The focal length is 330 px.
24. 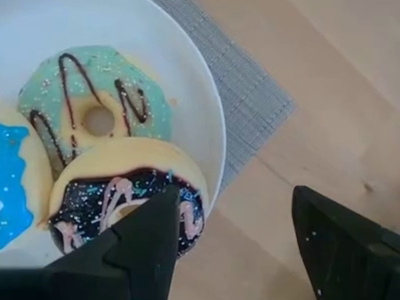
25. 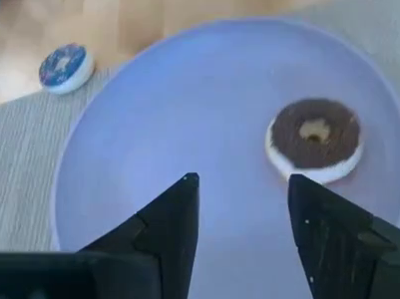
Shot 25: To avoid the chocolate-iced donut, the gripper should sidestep left.
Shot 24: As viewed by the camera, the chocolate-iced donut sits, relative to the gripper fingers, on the left.
